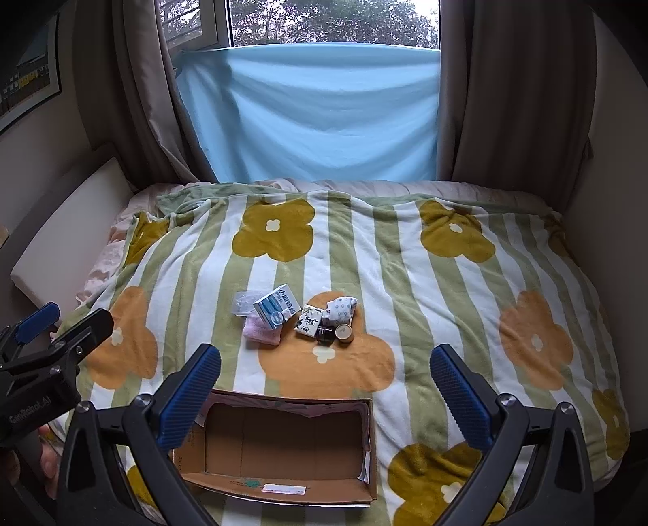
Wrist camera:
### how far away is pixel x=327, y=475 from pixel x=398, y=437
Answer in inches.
Around 5.6in, point to point.

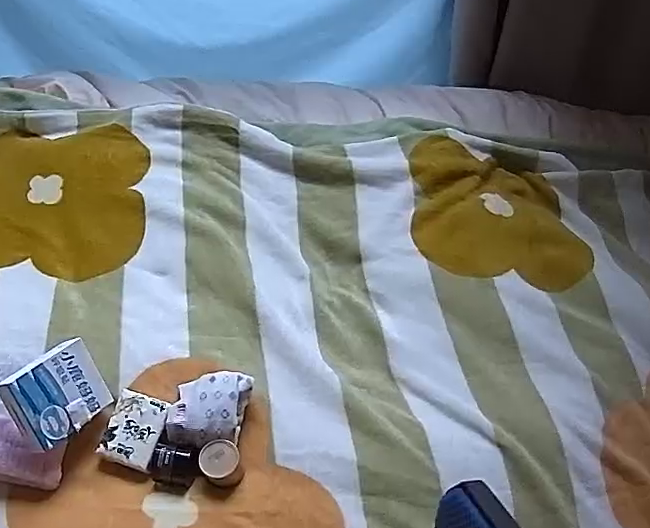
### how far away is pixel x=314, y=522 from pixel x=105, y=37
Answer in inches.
Around 36.4in, point to point.

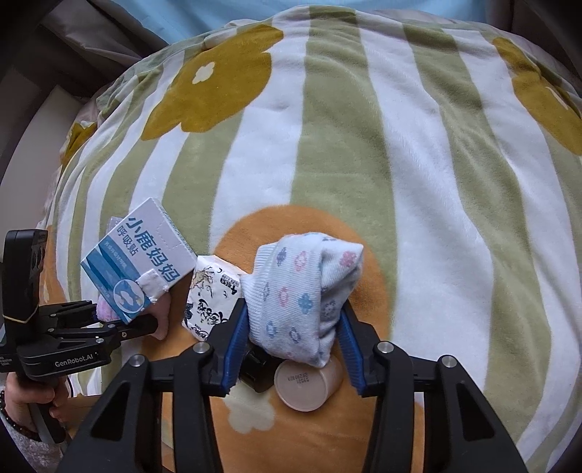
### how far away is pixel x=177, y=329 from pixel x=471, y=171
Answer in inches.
Around 11.2in, point to point.

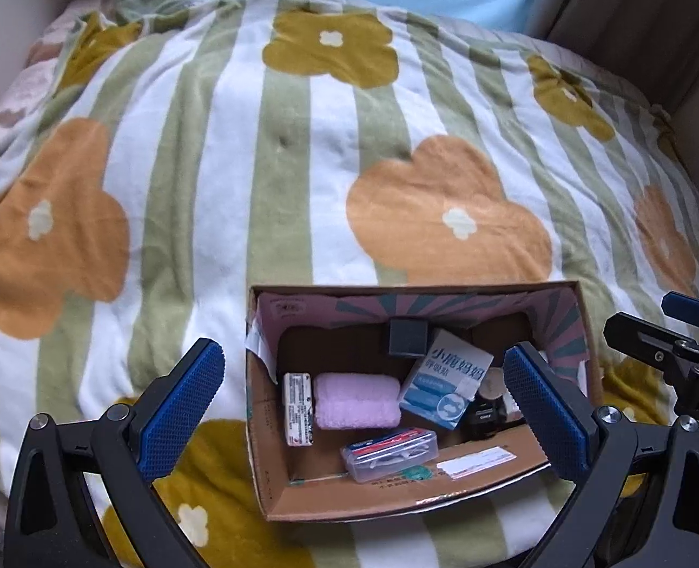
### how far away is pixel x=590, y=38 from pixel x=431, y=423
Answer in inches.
Around 46.8in, point to point.

